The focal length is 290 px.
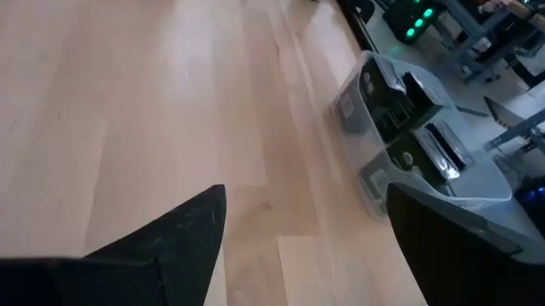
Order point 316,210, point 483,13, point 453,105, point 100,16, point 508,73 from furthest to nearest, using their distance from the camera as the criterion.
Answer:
point 508,73 → point 483,13 → point 453,105 → point 100,16 → point 316,210

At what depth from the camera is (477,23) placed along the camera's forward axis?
2.861m

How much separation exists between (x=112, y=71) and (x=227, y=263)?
0.682 ft

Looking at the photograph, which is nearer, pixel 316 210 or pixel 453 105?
pixel 316 210

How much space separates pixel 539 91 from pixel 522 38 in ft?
5.957

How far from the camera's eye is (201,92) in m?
0.309

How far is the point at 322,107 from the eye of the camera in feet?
1.266

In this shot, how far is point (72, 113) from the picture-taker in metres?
0.236

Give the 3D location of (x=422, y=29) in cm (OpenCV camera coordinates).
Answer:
(172.6, -141.6, 326.2)

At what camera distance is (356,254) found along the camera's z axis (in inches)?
10.83

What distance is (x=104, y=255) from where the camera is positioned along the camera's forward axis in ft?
0.193

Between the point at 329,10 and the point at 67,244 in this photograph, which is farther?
the point at 329,10

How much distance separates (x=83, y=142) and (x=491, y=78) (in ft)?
15.738

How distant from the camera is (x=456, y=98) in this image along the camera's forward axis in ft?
9.948

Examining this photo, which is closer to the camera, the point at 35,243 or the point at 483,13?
the point at 35,243

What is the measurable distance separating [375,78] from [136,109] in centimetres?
25.5

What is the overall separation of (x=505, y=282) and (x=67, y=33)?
360 millimetres

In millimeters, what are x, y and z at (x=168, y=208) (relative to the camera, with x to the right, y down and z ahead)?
(-81, 43, 225)

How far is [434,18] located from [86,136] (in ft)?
12.622

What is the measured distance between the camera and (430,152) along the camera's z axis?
0.885 feet

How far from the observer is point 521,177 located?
102.45 inches

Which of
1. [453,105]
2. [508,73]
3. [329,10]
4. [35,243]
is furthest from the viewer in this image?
[508,73]

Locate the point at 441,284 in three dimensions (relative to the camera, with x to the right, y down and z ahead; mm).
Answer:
(45, 35, 76)
